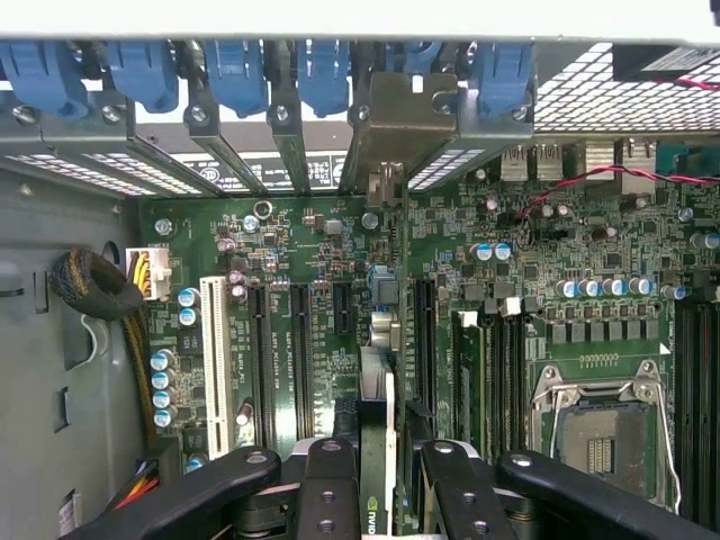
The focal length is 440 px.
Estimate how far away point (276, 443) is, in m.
0.220
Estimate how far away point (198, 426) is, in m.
0.217
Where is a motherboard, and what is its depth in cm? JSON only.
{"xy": [540, 293], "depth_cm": 23.0}
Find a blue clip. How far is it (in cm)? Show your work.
Pixel: (237, 73)
Edge pixels: (209, 81), (263, 73)
Size in the image = sqrt((263 - 209)**2 + (81 - 73)**2) = 55 px
Actual size ~ 1.2 cm
Distance from the camera = focal length * actual size / size in the image = 440 * 1.2 / 55 = 9.6 cm
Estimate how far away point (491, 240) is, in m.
0.227
